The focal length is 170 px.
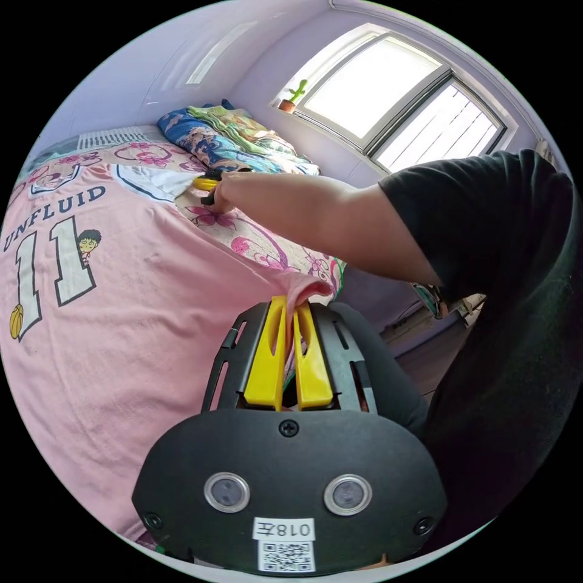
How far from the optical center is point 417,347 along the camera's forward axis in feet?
4.93

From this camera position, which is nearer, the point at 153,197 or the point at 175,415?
the point at 175,415

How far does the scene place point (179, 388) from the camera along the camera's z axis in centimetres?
16.2

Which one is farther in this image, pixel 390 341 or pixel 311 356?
pixel 390 341

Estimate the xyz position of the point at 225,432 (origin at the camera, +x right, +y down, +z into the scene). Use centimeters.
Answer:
(-2.2, 4.5, 4.3)

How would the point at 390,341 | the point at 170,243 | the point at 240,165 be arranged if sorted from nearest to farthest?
1. the point at 170,243
2. the point at 240,165
3. the point at 390,341

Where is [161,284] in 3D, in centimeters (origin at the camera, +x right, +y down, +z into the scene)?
(-21.1, -1.9, 22.6)

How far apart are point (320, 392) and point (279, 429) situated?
0.077 ft

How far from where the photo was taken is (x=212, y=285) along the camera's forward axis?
0.921 ft

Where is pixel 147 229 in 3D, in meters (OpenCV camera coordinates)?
(-0.305, -0.141, 0.263)

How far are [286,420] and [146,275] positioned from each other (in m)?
0.30

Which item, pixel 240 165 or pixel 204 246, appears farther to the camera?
pixel 240 165

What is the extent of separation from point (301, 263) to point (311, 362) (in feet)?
1.53

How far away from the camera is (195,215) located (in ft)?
1.23

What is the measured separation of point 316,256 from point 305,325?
0.54 meters

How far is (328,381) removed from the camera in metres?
0.07

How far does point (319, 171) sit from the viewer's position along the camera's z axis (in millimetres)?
1006

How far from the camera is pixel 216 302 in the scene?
0.874 feet

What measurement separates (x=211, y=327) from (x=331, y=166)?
133.7 cm

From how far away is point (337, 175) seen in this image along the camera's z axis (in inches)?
41.09

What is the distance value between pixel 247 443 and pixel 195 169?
2.830 feet

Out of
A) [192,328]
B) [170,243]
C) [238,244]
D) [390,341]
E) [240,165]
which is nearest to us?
[192,328]

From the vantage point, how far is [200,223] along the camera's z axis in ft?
1.21
